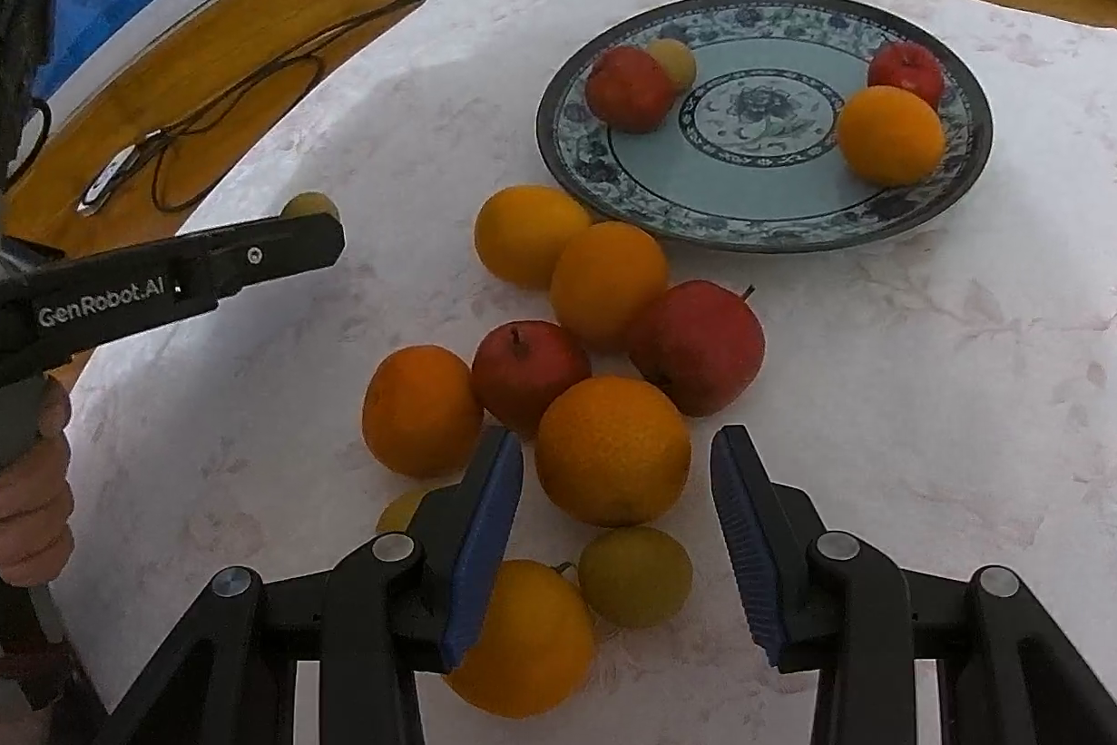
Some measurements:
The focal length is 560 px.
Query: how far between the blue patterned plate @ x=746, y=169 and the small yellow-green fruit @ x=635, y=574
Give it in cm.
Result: Measured point to point, the blue patterned plate @ x=746, y=169 and the small yellow-green fruit @ x=635, y=574 are 13.9 centimeters apart.
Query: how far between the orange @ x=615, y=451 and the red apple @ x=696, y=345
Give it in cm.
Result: Measured point to point, the orange @ x=615, y=451 and the red apple @ x=696, y=345 are 3.2 centimeters apart.
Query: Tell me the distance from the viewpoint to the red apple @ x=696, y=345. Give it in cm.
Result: Measured from the camera, the red apple @ x=696, y=345 is 12.7 centimeters away.
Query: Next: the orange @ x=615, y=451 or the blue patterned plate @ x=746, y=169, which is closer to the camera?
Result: The orange @ x=615, y=451 and the blue patterned plate @ x=746, y=169 differ in depth, and the closer of them is the orange.
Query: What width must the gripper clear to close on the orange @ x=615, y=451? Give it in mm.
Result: The width across the orange @ x=615, y=451 works out to 34 millimeters.
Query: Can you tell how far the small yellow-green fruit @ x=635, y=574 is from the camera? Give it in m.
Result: The small yellow-green fruit @ x=635, y=574 lies at roughly 0.105 meters from the camera.
